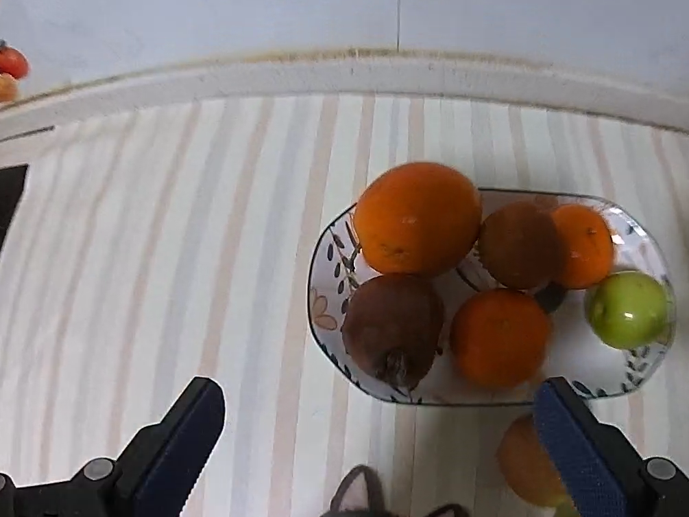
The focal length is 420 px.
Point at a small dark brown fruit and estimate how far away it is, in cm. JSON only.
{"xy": [394, 318], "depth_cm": 22.7}
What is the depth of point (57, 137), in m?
0.385
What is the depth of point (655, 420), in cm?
25.9
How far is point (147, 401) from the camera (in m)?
0.276
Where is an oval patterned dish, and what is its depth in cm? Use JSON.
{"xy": [600, 371], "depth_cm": 26.4}
